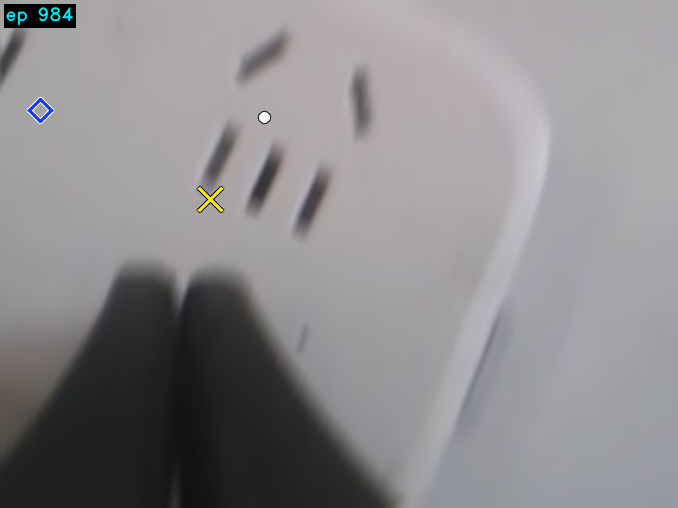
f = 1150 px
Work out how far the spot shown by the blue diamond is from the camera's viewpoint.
13.5 cm
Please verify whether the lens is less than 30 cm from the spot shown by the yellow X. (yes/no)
Yes
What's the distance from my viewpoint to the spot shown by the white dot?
14.0 cm
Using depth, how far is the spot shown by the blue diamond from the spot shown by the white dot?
2.7 cm
